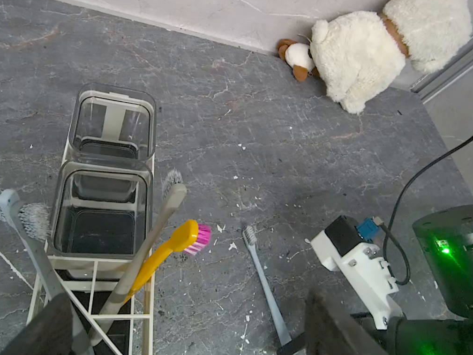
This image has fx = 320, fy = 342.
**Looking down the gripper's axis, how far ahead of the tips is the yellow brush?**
7.1 cm

